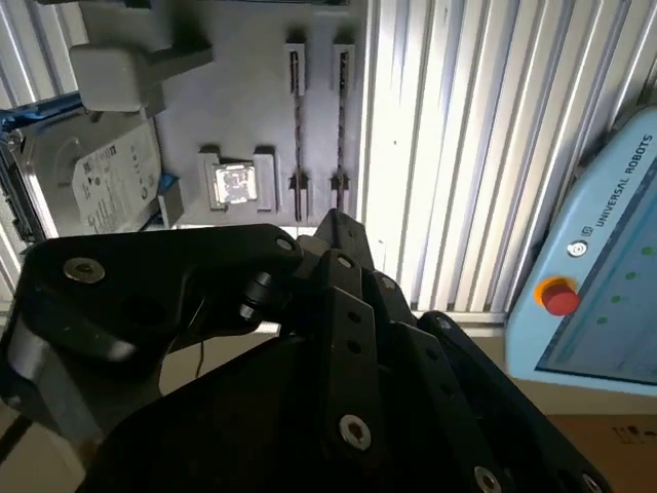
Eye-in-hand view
The ram at <297, 133> appears at a camera distance of 33.7 centimetres.
Of point <337, 265> and the red button at <561, 299>, the camera is closer to point <337, 265>.
The depth of point <512, 368> exceeds that of point <258, 460> by 37.6 centimetres.
The estimated depth of point <349, 130> from the camera is 33.6 centimetres.
